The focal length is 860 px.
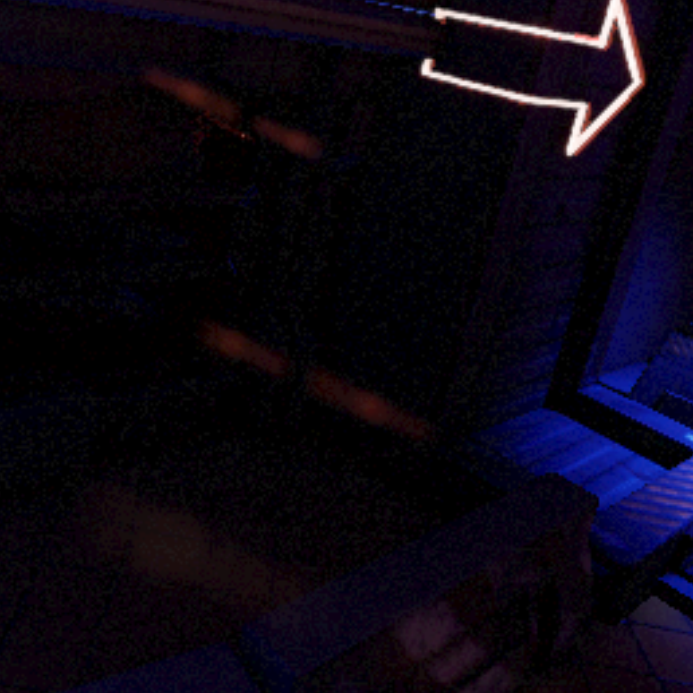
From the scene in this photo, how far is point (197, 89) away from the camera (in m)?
5.29

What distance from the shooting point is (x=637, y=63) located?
6.69 m

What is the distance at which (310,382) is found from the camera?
263 inches

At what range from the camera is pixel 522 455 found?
23.0 feet

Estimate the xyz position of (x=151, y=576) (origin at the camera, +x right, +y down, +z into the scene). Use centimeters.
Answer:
(-112, 126, 499)

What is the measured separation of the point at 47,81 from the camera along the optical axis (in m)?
4.50

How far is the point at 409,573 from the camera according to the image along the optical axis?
13.5 ft

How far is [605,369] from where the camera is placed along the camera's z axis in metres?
9.36

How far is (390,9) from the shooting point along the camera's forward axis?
5253 millimetres

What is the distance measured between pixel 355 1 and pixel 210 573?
3.50 metres

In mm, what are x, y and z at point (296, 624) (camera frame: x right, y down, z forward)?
(-220, 1080, 3627)

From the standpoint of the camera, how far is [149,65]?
193 inches

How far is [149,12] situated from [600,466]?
5.04m

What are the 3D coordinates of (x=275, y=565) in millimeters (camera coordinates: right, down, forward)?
(-455, 1266, 5360)
